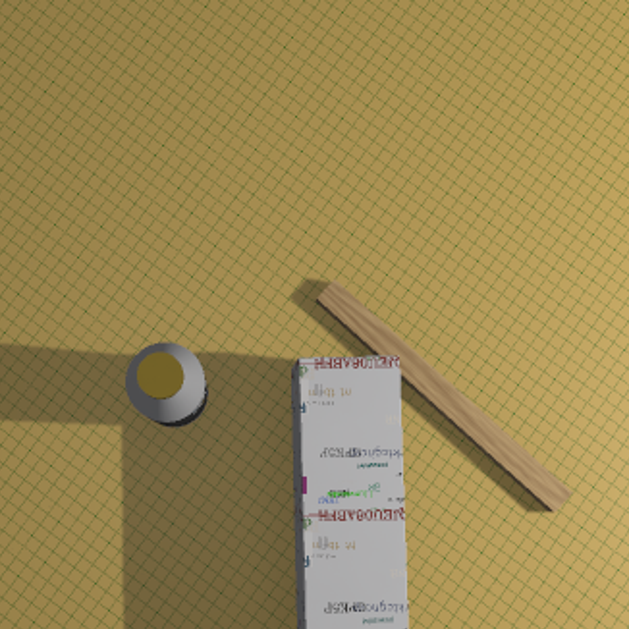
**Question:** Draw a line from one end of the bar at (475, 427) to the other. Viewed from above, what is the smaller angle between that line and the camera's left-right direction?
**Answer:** roughly 42 degrees

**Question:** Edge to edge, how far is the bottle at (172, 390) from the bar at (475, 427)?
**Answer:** roughly 11 centimeters

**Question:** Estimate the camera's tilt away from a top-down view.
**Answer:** roughly 10 degrees

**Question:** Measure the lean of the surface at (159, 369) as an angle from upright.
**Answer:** roughly 90 degrees

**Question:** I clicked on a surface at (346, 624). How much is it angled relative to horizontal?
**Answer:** roughly 0 degrees

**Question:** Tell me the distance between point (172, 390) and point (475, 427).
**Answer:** roughly 28 centimeters

